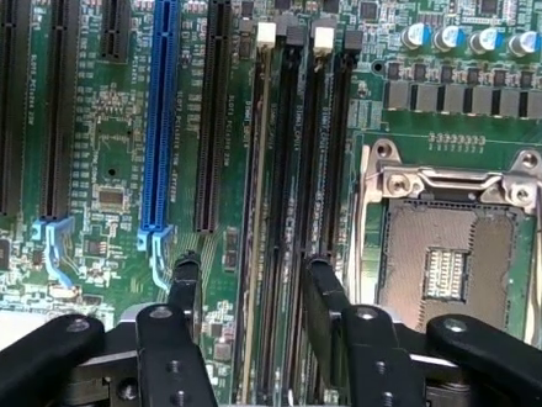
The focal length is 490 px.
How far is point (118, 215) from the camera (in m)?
0.199
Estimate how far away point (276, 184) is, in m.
0.191
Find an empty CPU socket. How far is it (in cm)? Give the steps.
Location: (448, 254)
Opposite edges: (384, 261), (507, 273)
Size in pixels = √((507 - 384)² + (273 - 261)²) = 124 px
Actual size ≈ 4.8 cm
Depth = focal length × actual size / size in pixels = 490 × 4.8 / 124 = 19.0 cm
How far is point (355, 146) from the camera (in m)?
0.192
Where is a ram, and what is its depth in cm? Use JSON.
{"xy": [260, 193], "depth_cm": 19.2}
